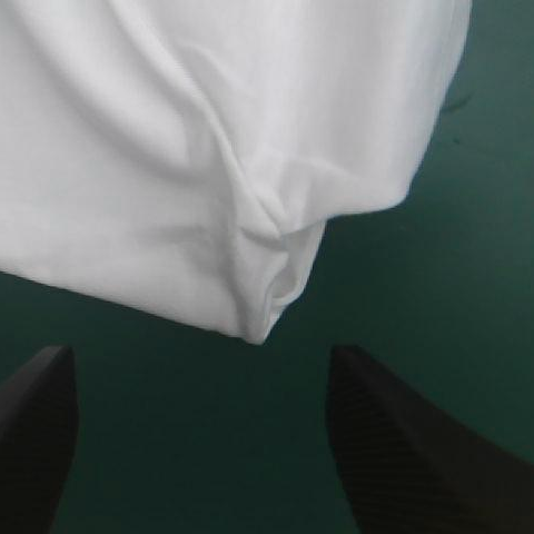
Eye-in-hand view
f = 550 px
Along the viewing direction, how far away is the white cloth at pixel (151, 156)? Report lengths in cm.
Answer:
Roughly 16.8 cm from the viewpoint.
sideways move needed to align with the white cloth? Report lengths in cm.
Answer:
I'd say 1.4 cm left.
